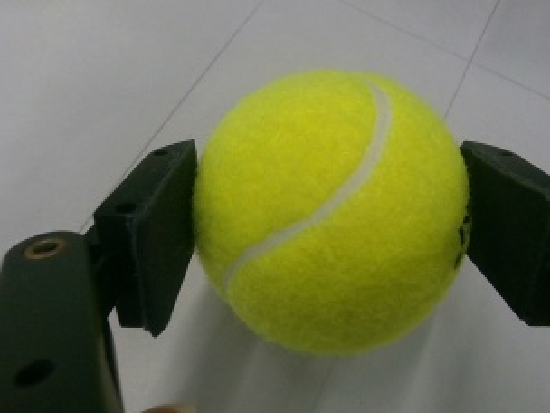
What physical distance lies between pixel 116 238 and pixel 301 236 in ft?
0.115

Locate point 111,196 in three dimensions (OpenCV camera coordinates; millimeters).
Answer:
(-33, -2, 83)

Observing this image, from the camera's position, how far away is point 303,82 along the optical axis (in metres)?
0.089

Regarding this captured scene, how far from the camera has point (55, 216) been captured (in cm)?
13.4

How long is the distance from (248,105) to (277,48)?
0.083 metres

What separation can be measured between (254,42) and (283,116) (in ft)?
0.310

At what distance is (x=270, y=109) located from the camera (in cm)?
8.6

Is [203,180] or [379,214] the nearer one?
[379,214]

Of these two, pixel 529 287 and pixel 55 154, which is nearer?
pixel 529 287

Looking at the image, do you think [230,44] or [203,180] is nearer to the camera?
[203,180]

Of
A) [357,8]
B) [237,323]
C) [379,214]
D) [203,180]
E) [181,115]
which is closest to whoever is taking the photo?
[379,214]

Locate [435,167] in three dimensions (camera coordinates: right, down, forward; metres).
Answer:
(0.034, -0.008, 0.080)

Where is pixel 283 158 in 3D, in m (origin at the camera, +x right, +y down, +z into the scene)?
(0.002, -0.010, 0.080)

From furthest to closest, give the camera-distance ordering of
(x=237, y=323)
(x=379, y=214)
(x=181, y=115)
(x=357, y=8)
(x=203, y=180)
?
(x=357, y=8) → (x=181, y=115) → (x=237, y=323) → (x=203, y=180) → (x=379, y=214)

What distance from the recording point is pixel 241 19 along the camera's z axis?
16.8 cm

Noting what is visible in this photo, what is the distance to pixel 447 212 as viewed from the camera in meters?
0.081

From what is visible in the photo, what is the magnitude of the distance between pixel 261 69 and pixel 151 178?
0.088 m

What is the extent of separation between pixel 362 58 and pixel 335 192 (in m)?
0.108

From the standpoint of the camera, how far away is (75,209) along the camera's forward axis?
0.135 meters

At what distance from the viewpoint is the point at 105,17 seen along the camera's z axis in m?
0.165

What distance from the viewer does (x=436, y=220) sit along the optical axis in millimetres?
79

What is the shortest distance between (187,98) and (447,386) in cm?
13.4

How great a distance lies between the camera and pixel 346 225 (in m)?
0.076
